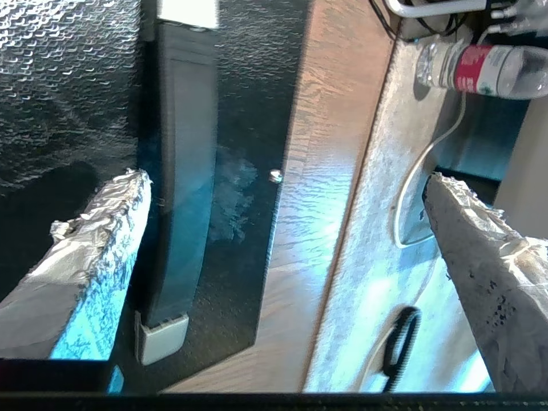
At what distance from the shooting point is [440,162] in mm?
731

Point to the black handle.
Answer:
(182, 148)

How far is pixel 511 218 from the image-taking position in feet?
2.110

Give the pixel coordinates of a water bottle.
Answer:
(496,71)

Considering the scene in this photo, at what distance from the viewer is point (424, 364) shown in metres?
1.144

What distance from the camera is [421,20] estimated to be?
51.5cm

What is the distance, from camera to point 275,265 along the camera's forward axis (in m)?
0.455
